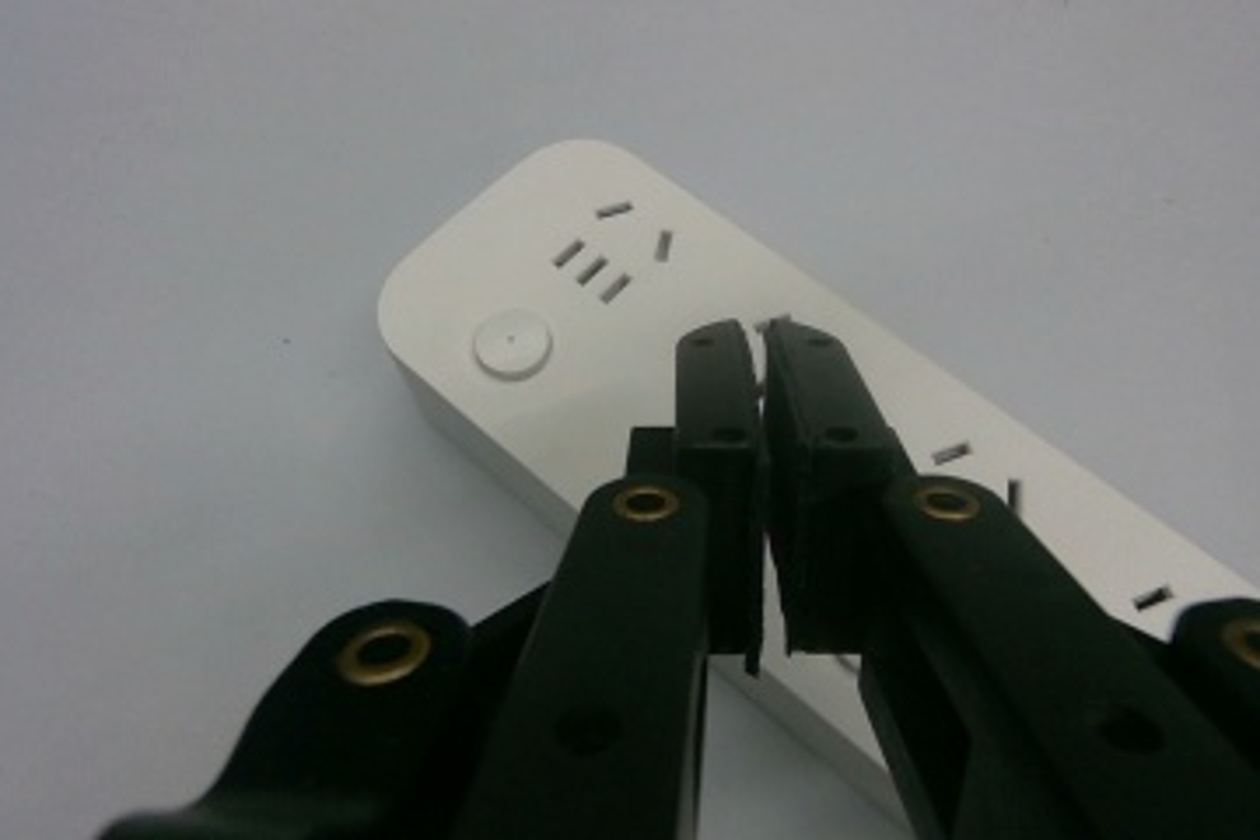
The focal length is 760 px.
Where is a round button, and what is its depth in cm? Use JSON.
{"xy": [512, 341], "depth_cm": 14.3}
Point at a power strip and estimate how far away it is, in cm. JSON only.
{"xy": [544, 302], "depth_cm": 14.9}
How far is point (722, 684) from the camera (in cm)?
15.1
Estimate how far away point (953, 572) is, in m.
0.07
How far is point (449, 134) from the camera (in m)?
0.20
